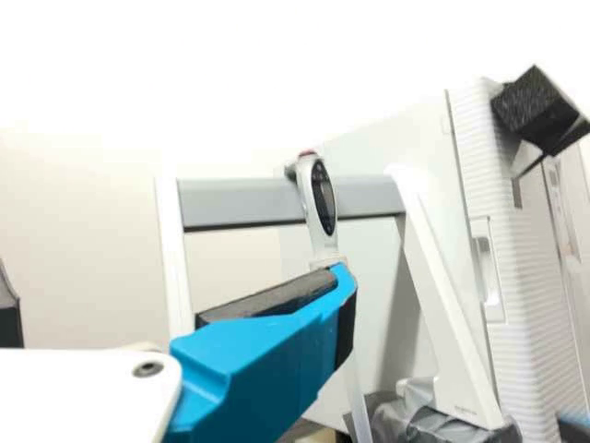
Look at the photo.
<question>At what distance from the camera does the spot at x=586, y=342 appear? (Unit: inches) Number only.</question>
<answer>19.8</answer>
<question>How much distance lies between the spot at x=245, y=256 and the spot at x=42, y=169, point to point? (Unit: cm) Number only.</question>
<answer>43.1</answer>
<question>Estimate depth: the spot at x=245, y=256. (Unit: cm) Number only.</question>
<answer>91.1</answer>
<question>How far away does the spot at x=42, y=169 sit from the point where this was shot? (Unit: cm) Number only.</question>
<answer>77.4</answer>
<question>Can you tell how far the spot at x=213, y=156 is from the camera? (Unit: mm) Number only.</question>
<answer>888</answer>
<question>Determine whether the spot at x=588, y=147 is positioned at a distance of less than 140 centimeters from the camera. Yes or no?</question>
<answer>Yes.</answer>
